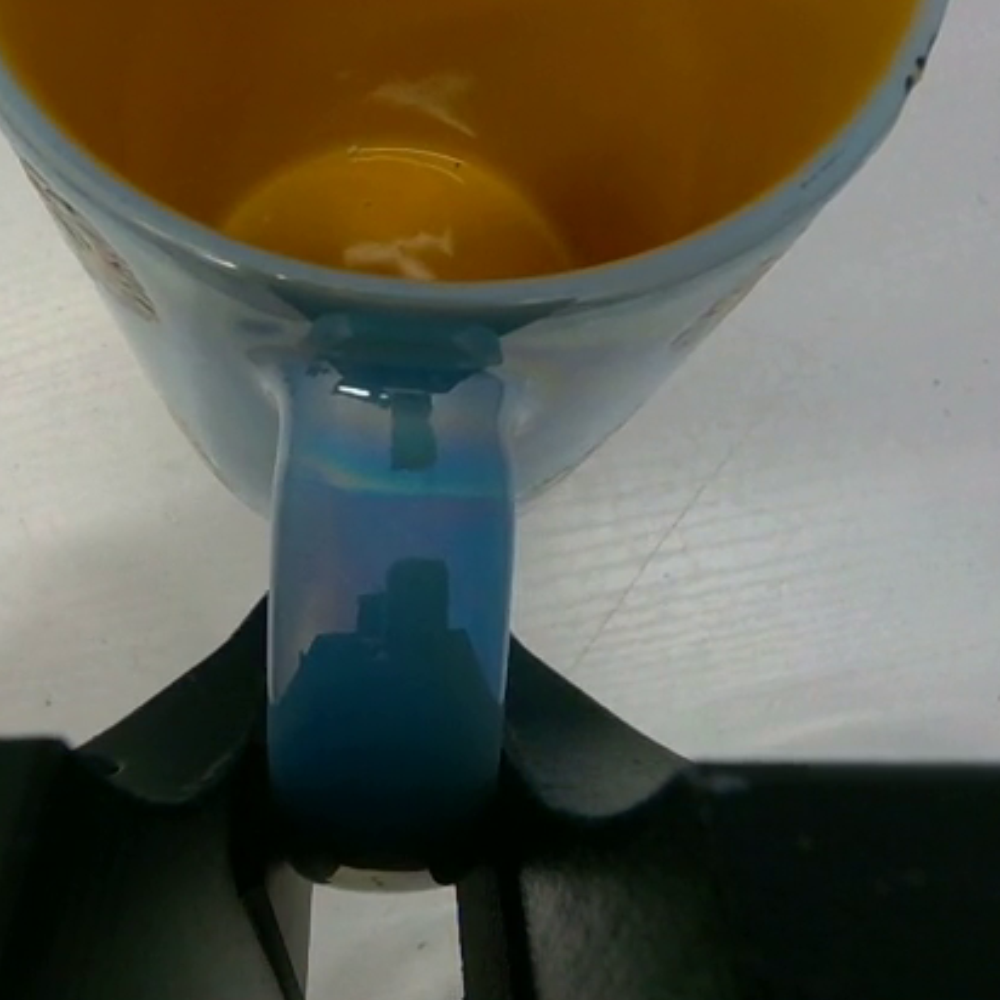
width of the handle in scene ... 1.9 cm
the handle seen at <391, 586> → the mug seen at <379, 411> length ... 1.3 cm
